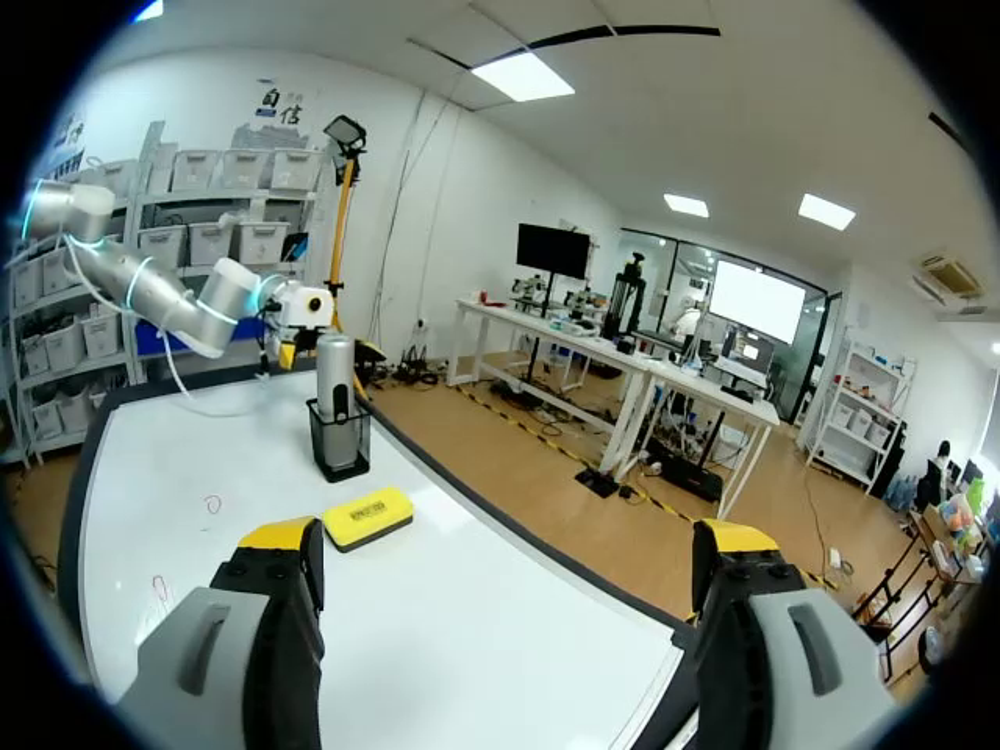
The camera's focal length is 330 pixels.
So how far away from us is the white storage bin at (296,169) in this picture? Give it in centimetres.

about 121.0 cm

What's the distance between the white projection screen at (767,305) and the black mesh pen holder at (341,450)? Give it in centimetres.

about 215.0 cm

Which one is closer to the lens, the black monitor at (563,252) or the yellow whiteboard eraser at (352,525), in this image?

the yellow whiteboard eraser

